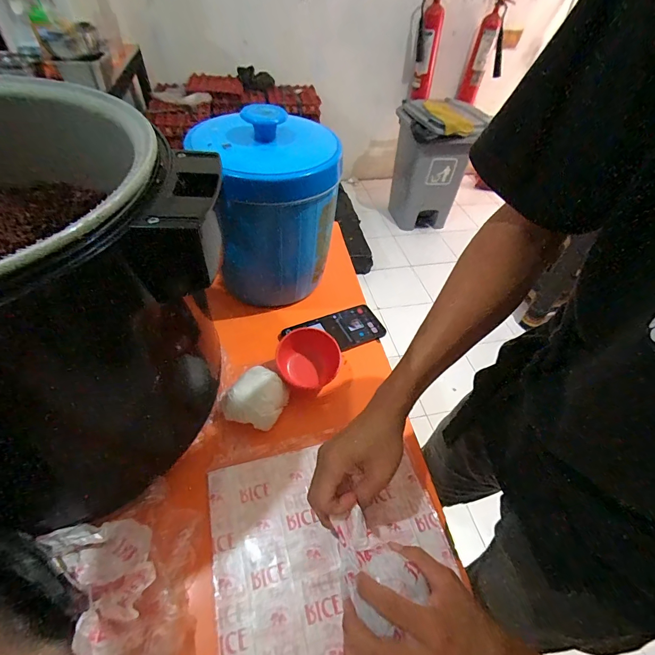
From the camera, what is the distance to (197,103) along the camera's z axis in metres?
2.150

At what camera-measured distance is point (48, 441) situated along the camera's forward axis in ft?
1.215

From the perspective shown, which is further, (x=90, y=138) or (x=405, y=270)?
(x=405, y=270)

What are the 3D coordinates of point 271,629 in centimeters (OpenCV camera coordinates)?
(-5.3, 28.9, 34.9)

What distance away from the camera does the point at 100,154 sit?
18.55 inches

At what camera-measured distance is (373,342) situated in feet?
1.957

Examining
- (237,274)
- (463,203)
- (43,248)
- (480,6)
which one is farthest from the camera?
(463,203)

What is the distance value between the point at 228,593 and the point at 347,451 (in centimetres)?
18.7

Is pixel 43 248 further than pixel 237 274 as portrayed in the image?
No

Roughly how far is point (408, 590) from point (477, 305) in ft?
0.871

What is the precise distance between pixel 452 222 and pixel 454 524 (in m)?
1.926

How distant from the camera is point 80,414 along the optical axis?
0.391 meters

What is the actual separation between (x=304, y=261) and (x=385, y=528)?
39.4cm

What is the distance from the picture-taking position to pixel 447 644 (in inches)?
11.44

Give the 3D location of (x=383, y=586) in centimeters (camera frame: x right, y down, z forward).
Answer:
(4.9, 22.8, 32.0)

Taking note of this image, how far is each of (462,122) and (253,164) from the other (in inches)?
76.31

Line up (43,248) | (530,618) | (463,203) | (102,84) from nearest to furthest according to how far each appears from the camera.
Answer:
(43,248), (530,618), (102,84), (463,203)

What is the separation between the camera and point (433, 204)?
7.712 feet

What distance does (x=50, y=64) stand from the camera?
1.556 m

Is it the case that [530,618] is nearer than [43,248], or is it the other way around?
[43,248]

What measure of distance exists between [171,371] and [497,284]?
38.8 cm

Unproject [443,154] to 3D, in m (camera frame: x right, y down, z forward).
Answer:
(0.640, -0.954, 2.004)

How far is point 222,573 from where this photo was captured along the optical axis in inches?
14.82
